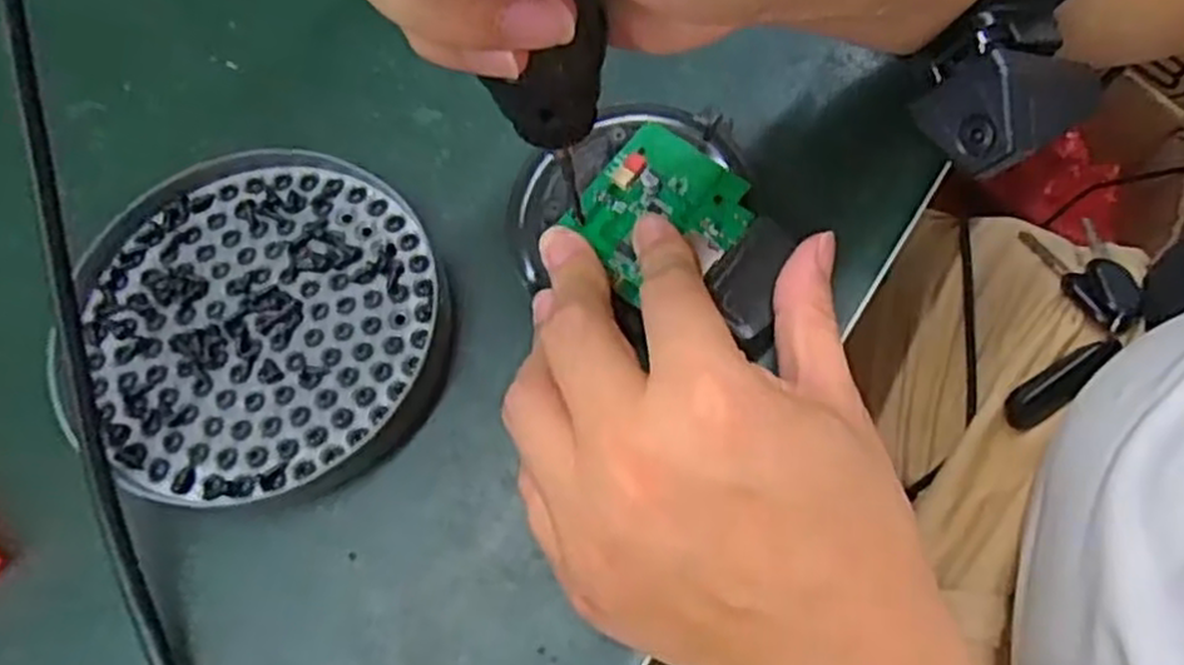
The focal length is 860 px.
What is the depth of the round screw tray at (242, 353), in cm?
28.2
